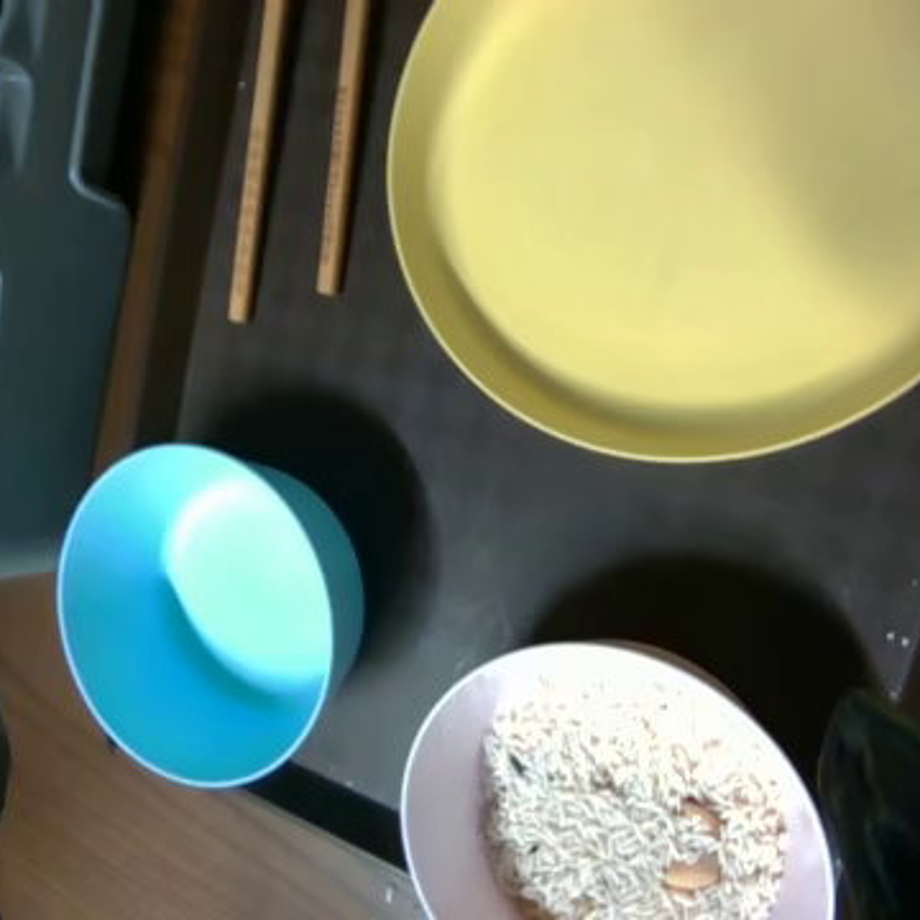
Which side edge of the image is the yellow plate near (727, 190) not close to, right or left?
left
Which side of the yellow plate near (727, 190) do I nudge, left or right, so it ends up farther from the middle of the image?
left
